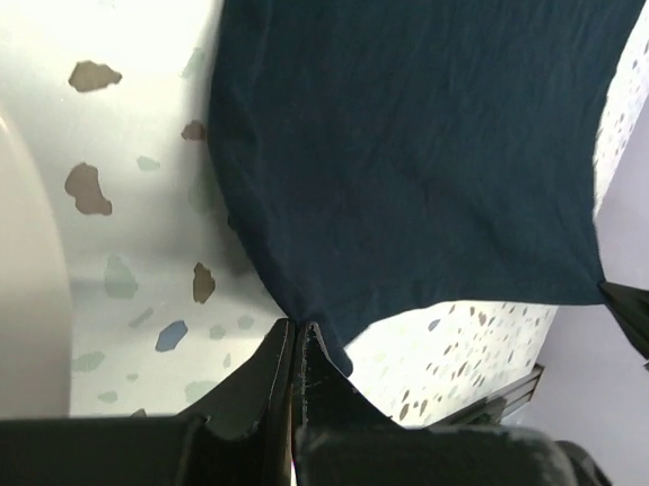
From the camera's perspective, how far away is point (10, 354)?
0.442 ft

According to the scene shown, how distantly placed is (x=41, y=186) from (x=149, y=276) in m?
0.053

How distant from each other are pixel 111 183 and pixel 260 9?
84mm

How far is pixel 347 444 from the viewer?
31 millimetres

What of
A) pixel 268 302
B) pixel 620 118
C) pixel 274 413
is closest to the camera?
pixel 274 413

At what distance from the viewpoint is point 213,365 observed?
210 mm

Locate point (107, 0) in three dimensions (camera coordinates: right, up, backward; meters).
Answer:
(-0.064, 0.072, -0.130)

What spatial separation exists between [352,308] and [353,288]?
0.015 meters

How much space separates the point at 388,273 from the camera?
0.943ft

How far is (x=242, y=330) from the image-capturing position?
0.707ft

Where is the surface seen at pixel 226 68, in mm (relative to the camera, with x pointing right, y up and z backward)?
(-36, 65, -163)

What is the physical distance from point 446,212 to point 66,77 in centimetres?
25.0

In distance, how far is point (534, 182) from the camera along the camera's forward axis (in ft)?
1.340

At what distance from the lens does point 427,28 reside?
240 mm

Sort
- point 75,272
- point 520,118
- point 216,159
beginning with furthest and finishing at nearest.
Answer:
1. point 520,118
2. point 216,159
3. point 75,272

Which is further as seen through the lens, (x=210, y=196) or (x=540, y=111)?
(x=540, y=111)

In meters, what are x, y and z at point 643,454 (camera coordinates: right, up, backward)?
(0.504, -0.335, -0.682)

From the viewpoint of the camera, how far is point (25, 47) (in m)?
0.120

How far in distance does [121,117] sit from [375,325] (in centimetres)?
21.8

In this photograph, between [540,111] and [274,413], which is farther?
[540,111]

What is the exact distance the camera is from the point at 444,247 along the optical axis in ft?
1.081

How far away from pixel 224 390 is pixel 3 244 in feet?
0.285

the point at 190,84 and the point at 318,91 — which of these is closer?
the point at 190,84
